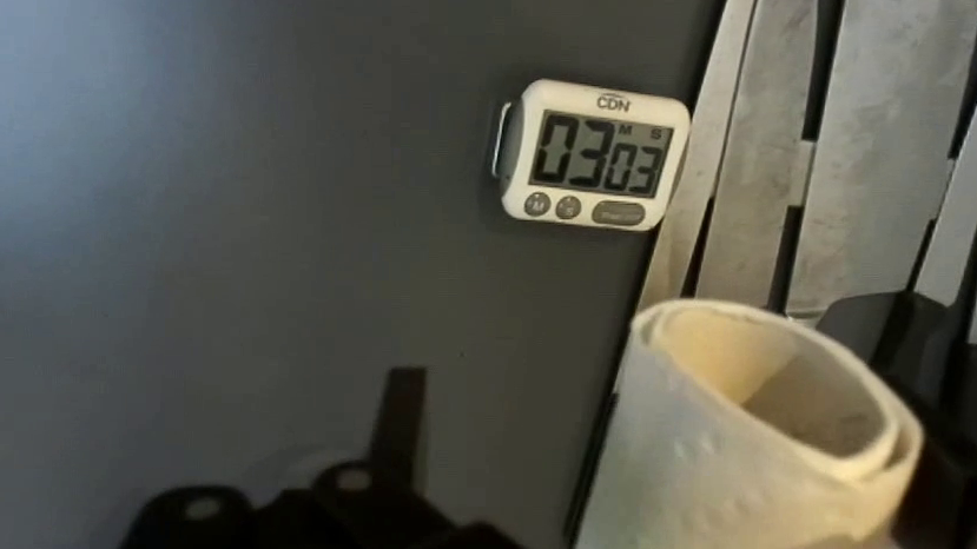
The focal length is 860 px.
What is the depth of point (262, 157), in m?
0.37
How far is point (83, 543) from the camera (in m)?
0.44
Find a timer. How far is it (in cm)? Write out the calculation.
Position in the image: (595, 156)
Edge pixels: (496, 145), (678, 168)
Size in pixels = √((678 − 496)² + (168 − 145)²) = 183 px
True size ≈ 8.4 cm
Depth = focal length × true size / size in pixels = 860 × 8.4 / 183 = 39.5 cm
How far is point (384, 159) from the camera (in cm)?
38.6
